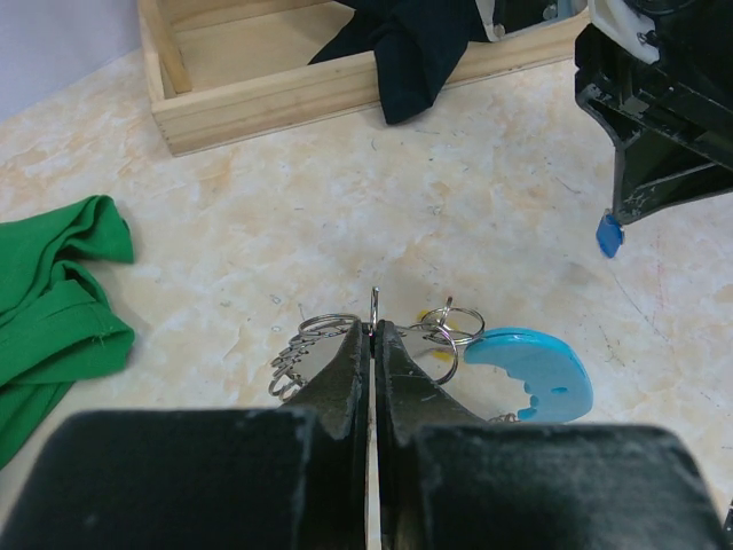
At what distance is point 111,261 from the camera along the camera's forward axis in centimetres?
36.5

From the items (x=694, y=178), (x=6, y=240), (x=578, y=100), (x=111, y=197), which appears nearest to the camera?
(x=578, y=100)

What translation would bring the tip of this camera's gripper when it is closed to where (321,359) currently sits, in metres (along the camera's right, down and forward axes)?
(-0.020, 0.011, 0.014)

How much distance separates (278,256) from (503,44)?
0.32m

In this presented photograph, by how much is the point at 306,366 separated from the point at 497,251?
0.23m

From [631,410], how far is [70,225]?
0.43 meters

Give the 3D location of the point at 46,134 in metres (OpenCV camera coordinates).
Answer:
(-0.337, -0.146, 0.457)

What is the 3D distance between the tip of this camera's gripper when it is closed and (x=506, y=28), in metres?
0.13

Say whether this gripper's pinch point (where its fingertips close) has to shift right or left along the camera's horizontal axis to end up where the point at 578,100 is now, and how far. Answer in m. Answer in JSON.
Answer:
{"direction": "right", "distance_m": 0.092}

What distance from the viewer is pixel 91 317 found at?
0.29 m

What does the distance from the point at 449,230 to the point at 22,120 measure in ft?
1.52

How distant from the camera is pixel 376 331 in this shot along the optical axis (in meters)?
0.13

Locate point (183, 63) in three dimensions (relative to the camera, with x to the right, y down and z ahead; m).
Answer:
(-0.217, -0.244, 0.511)

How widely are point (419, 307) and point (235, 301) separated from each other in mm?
140

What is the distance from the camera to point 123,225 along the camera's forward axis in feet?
1.19

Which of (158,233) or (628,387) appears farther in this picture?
(158,233)

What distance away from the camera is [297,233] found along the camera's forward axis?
0.38 m

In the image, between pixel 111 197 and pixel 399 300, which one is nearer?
pixel 399 300

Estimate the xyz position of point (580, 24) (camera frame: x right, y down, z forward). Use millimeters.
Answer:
(221, -267, 470)

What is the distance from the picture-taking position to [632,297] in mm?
334

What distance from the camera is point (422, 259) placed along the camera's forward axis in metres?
0.36

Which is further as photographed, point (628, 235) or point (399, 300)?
point (628, 235)

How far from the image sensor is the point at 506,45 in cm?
45.7

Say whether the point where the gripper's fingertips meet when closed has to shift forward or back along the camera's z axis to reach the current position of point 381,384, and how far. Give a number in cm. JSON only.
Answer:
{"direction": "back", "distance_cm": 5.6}

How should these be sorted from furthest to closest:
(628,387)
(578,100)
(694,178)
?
(628,387) → (694,178) → (578,100)

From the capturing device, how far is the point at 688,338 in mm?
315

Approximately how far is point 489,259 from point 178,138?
0.30 metres
